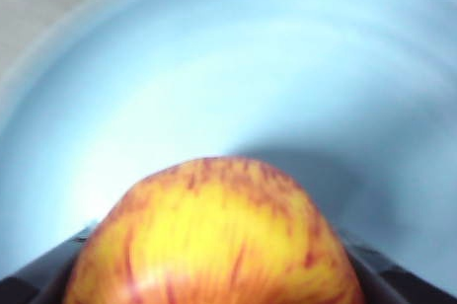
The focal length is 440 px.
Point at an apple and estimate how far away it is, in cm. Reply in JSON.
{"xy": [216, 256], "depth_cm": 7.9}
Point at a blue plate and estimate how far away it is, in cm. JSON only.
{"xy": [332, 65], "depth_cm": 14.9}
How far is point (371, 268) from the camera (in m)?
0.102
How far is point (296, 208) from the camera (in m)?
0.090
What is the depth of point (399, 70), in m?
0.143
